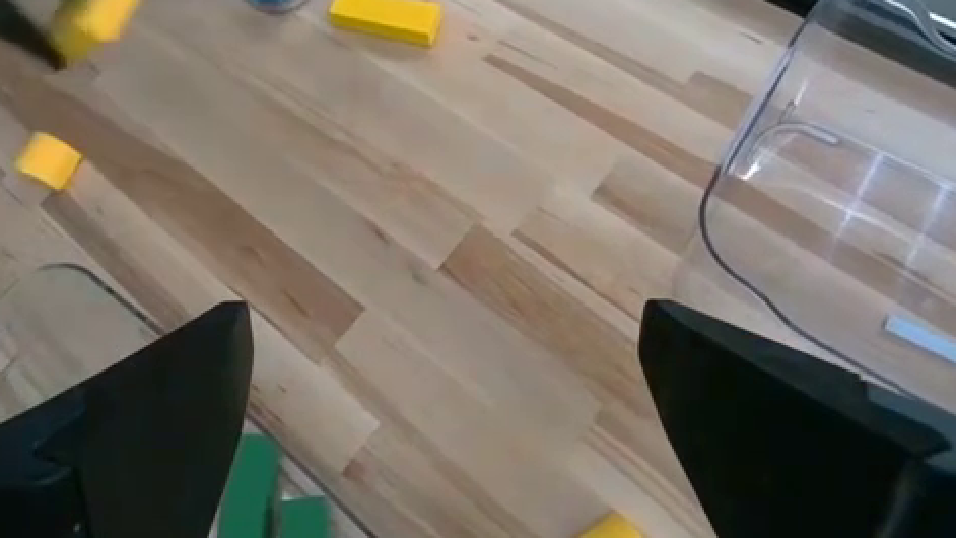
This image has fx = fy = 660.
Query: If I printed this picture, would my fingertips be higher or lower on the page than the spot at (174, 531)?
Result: The fingertips are higher in the picture.
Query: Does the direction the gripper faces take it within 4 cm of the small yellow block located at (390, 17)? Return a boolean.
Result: True
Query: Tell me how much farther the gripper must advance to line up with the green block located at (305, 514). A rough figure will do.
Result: 17 cm forward.
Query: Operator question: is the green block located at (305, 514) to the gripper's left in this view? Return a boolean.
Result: True
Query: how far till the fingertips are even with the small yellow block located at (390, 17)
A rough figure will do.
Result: Roughly 38 cm ahead of the tips.
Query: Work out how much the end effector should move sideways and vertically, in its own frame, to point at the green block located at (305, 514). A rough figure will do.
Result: Move 6 cm left and 21 cm down.
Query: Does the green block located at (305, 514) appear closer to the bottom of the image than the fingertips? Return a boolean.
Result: True.
